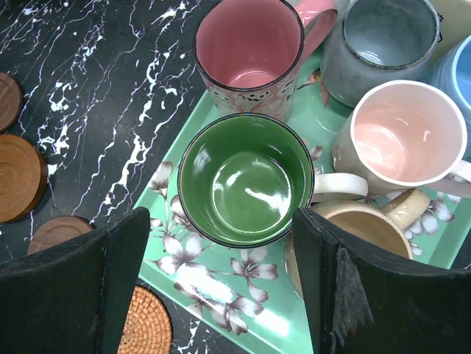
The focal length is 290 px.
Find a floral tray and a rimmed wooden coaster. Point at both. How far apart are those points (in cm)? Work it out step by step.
Floral tray: pixel (241, 290), depth ≈ 30.7 cm
Rimmed wooden coaster: pixel (23, 166), depth ≈ 35.0 cm
Offset across the image ≈ 29.7 cm
Depth offset = 35.0 − 30.7 = 4.3 cm
Straight-line distance = √(offset across the image² + depth offset²) = √(29.7² + 4.3²) = 30.0 cm
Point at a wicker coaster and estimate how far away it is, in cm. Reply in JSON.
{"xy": [148, 328], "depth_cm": 31.0}
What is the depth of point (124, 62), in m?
0.37
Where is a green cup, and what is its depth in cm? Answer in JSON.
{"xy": [246, 171], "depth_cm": 31.5}
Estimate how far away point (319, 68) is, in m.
0.34
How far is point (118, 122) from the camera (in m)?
0.36
